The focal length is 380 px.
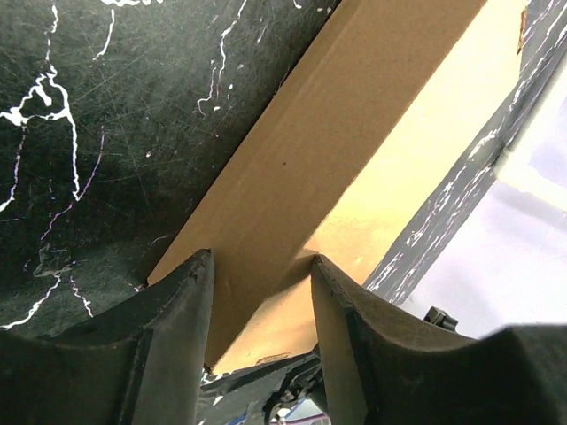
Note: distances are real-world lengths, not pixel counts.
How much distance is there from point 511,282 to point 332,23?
64.5cm

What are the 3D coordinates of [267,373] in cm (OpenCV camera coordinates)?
(-1.6, 16.0, 37.8)

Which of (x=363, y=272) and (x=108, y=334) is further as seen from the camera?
(x=363, y=272)

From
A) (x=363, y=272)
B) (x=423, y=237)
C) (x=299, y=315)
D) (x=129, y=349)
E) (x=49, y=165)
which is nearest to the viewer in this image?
(x=129, y=349)

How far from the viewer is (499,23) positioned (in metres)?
0.135

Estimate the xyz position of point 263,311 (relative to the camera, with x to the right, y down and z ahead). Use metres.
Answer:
(-0.007, 0.036, 0.139)

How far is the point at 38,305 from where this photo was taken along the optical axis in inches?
5.12

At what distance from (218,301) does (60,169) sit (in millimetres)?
71

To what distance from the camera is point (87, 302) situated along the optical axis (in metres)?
0.146

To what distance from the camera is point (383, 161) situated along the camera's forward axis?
13.6 cm

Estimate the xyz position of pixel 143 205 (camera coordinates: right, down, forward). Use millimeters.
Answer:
(-52, -2, 138)

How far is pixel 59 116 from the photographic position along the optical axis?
0.328 feet

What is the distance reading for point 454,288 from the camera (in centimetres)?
69.5

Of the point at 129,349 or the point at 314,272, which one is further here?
the point at 314,272

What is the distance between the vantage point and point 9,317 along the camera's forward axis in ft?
0.407

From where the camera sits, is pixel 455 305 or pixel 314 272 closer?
pixel 314 272

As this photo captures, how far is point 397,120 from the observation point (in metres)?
0.127

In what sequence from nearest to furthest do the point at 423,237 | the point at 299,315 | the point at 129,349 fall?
1. the point at 129,349
2. the point at 299,315
3. the point at 423,237

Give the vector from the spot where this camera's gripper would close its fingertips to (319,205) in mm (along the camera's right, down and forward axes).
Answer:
(21, -21, -17)

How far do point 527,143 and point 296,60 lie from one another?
0.471 meters

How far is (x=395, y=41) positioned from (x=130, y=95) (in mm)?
90

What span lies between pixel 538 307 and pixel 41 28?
739 millimetres

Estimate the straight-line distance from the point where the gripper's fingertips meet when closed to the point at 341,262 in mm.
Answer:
36

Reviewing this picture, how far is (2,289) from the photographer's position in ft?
0.382

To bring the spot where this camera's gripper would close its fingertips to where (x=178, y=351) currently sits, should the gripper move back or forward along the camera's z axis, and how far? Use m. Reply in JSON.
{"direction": "back", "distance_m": 0.060}

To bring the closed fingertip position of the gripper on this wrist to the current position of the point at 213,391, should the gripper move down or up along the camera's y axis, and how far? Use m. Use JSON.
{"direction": "down", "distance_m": 0.127}

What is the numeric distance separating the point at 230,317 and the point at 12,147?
0.286 feet
